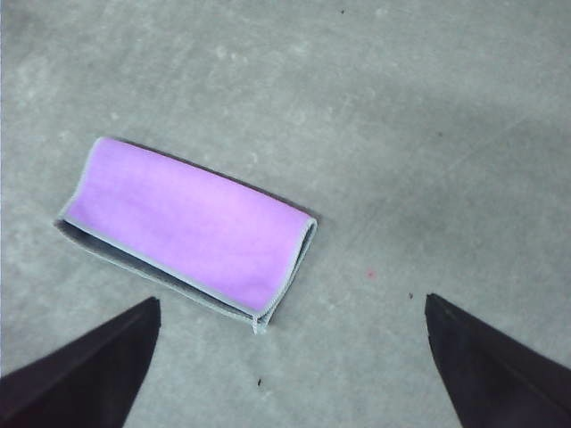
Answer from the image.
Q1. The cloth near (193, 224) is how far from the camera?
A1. 39.4 cm.

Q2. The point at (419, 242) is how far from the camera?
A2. 35.2 cm.

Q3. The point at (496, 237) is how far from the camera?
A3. 34.1 cm.

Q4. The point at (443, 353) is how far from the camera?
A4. 11.2 cm.

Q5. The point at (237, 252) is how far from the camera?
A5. 37.8 cm.

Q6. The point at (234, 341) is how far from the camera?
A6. 36.4 cm.

